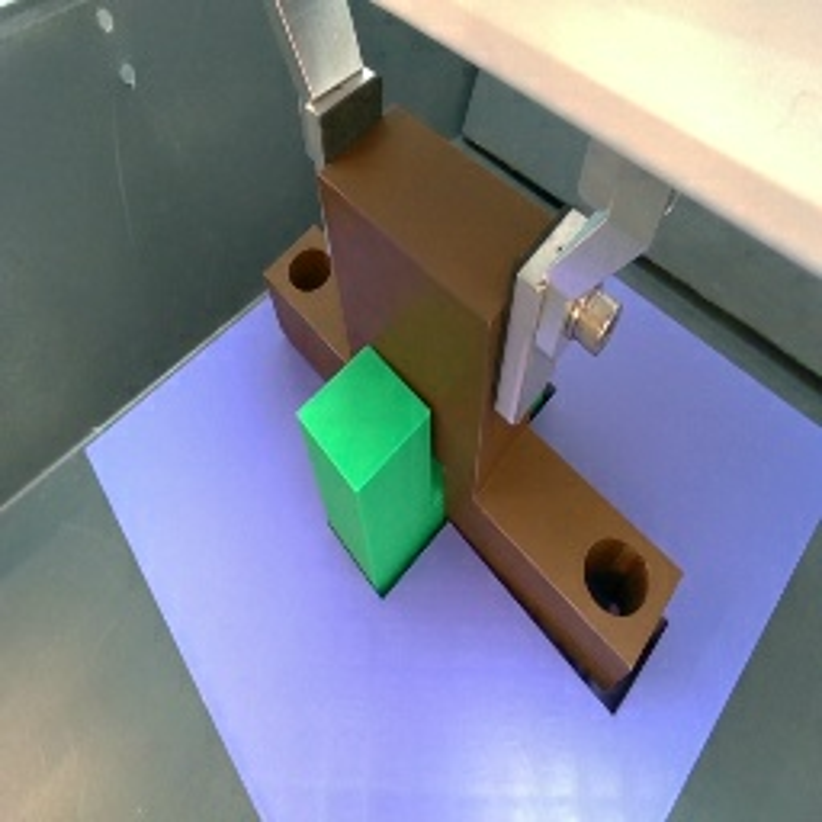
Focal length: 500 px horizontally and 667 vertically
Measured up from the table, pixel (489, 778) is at 0 inches.
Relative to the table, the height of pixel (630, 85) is 6 inches.
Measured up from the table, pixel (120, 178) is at 1 inch.
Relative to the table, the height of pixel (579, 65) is 6 inches.
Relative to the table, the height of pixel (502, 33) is 5 inches.
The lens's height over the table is 7 inches.
